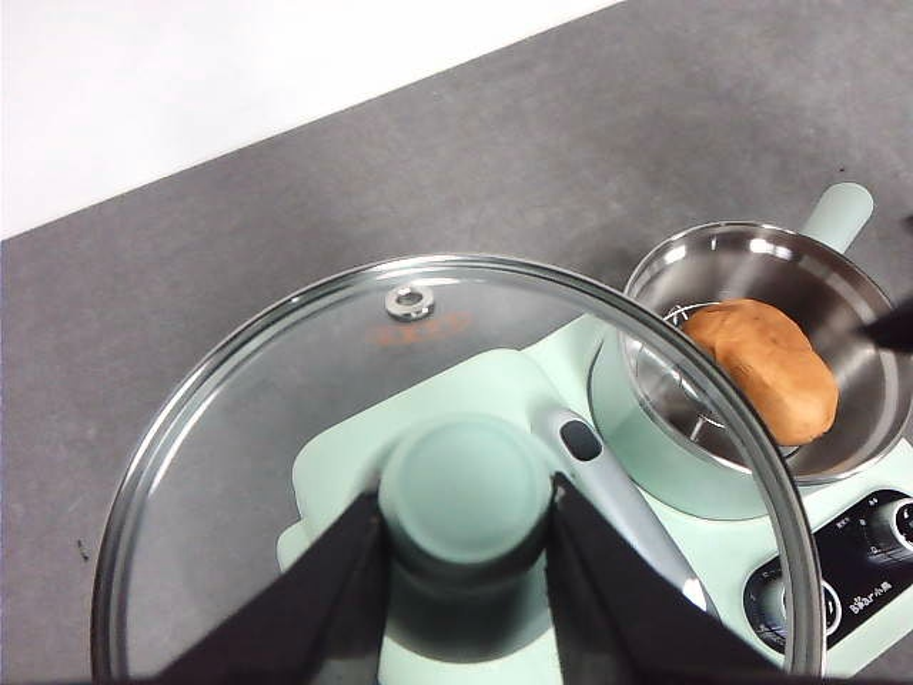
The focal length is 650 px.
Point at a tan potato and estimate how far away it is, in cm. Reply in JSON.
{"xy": [749, 336], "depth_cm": 35.7}
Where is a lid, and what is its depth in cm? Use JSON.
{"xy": [471, 363], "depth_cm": 40.2}
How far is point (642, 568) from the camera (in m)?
0.086
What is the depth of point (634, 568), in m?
0.086
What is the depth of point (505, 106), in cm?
61.7
